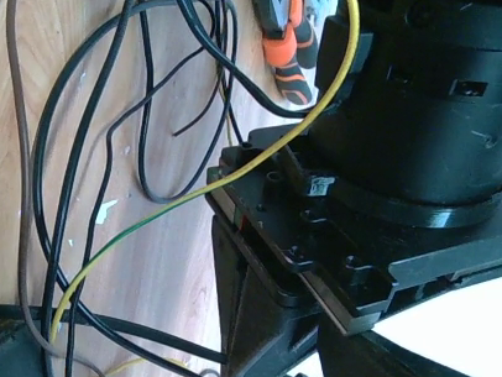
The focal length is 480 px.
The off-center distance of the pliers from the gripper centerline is 83 mm right.
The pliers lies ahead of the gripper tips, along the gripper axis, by 255 mm.
